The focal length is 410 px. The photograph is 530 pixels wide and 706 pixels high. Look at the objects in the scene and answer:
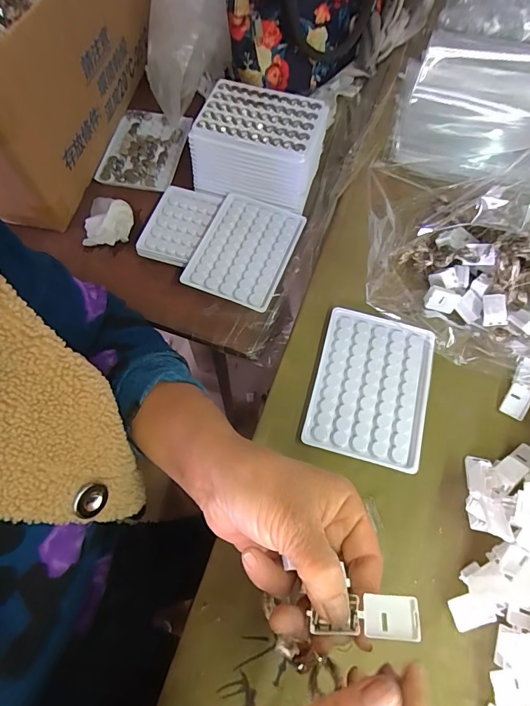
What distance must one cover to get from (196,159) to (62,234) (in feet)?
0.559

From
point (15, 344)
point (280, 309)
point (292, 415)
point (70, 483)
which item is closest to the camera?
point (15, 344)

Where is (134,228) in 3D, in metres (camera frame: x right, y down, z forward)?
(-0.149, -0.142, 0.470)

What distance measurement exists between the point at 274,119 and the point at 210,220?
0.121 m

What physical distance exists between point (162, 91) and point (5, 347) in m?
0.429

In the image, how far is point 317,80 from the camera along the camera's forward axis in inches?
20.23

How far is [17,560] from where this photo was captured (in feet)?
0.861

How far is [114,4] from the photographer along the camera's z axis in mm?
459

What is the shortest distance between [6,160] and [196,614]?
1.372 feet

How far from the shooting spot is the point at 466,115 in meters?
0.476

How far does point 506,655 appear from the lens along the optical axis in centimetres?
26.9

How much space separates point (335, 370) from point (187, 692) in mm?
253

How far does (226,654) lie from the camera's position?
0.921 ft

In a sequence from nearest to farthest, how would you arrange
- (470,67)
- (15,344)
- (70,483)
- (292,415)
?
(15,344) → (70,483) → (292,415) → (470,67)

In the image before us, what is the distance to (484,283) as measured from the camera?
1.210ft

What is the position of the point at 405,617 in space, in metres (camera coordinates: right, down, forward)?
(0.071, 0.135, 0.210)

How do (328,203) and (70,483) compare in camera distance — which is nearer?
(70,483)

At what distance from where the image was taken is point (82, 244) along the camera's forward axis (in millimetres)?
455

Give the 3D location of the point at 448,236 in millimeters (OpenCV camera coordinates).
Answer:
(177, -112, 397)

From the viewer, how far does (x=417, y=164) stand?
43.3 centimetres

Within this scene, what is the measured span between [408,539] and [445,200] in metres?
0.346

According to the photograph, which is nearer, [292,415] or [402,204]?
[292,415]

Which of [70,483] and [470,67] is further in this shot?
[470,67]
